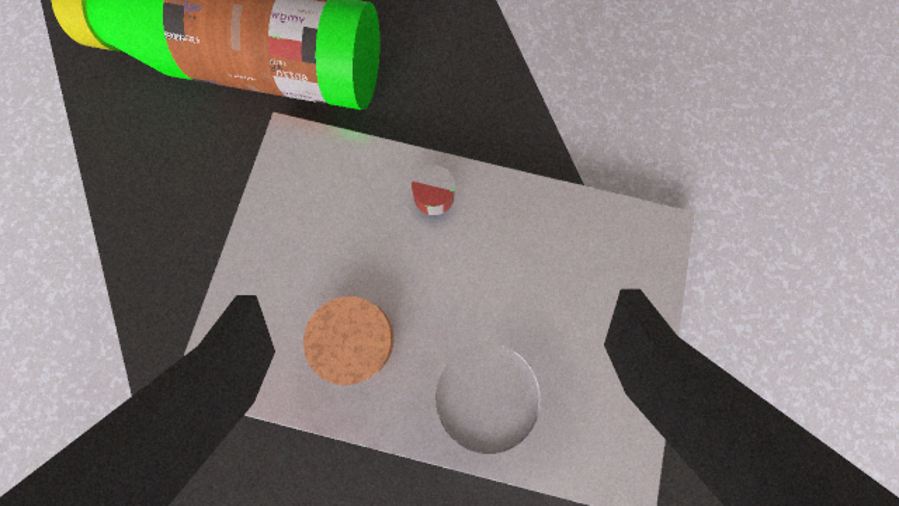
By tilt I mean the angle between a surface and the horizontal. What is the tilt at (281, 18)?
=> 10°
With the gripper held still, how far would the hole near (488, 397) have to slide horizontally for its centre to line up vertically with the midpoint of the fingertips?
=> 3.3 cm
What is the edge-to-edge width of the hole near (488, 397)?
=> 4.2 cm
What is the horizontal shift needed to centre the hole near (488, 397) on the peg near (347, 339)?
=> 5.9 cm
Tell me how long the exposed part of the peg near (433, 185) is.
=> 1.2 cm
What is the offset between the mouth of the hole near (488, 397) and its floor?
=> 0.3 cm
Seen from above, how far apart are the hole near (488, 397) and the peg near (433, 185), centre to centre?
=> 8.8 cm
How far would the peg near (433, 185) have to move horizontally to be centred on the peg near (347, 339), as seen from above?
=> 7.0 cm
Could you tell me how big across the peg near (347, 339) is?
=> 3.3 cm
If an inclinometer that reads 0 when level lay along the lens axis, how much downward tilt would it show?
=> 78°
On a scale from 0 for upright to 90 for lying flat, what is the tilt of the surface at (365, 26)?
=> 0°
